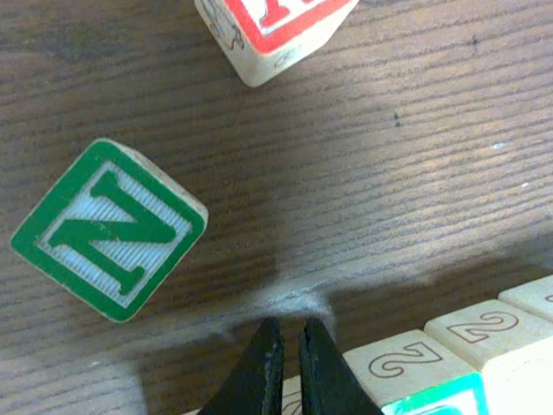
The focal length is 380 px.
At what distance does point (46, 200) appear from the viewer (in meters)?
0.076

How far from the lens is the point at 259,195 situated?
0.370ft

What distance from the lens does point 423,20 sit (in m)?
0.118

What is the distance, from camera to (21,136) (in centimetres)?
10.1

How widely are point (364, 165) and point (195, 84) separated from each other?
0.185 feet

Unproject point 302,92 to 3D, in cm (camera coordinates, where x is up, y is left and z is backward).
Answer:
(3.5, -0.8, -11.3)

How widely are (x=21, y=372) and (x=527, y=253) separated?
0.541 ft

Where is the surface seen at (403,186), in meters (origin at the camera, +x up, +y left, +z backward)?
(0.007, -0.041, -0.120)

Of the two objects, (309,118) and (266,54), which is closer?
(266,54)

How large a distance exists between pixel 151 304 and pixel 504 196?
121 millimetres

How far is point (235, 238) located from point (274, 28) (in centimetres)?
5.9

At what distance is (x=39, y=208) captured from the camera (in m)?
0.076

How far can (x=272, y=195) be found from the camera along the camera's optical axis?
0.372 ft

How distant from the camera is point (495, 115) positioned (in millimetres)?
124

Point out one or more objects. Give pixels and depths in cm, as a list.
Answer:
- red-lettered cube (275, 28): 8.1 cm

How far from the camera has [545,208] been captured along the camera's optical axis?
0.130 metres

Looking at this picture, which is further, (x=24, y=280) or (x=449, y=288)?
(x=449, y=288)
